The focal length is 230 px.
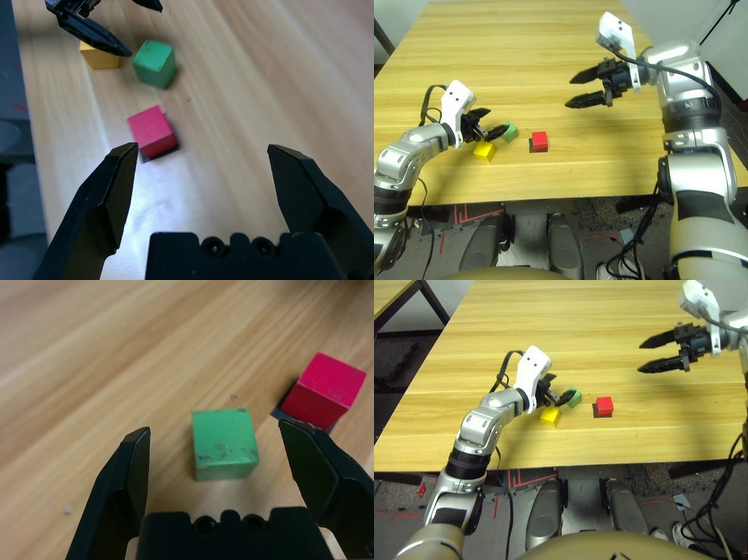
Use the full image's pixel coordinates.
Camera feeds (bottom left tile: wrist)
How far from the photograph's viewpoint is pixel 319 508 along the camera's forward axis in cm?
8.6

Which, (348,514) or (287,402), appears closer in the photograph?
(348,514)

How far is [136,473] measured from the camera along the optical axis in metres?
0.092

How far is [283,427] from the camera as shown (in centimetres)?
11.9

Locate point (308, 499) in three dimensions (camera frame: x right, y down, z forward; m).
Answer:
(0.050, 0.032, 0.095)

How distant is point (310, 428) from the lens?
100 mm

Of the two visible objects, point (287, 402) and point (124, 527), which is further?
point (287, 402)

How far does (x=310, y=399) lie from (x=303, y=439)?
0.296 ft

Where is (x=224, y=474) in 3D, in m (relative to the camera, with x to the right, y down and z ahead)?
(0.026, 0.037, 0.159)

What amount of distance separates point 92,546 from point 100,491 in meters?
0.019

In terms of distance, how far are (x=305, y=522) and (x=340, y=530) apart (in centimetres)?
3.5

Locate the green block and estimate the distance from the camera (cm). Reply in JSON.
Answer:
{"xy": [225, 444], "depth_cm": 14.5}

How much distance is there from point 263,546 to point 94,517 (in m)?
0.048

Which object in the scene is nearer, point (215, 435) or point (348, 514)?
point (348, 514)

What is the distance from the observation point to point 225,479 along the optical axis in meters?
0.171

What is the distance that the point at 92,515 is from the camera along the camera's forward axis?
0.225ft

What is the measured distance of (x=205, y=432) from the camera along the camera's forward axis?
0.489ft

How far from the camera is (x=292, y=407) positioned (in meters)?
0.193
